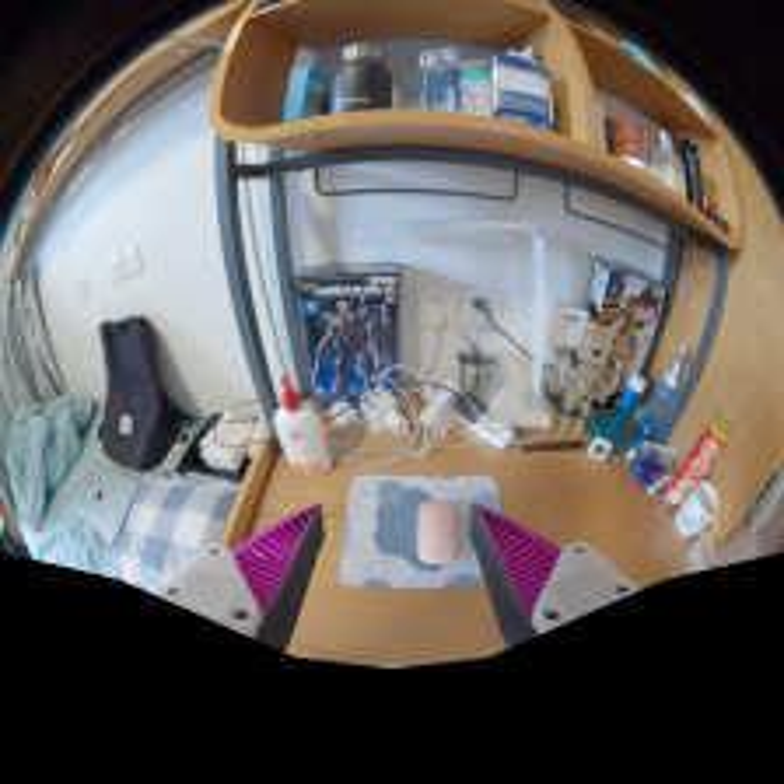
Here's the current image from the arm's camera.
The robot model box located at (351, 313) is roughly 19.7 centimetres across.
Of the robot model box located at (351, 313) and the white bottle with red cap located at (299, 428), the robot model box is taller.
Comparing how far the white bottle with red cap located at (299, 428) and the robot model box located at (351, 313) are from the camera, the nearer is the white bottle with red cap.
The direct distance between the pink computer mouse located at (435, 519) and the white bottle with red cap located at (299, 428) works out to 28.9 centimetres.
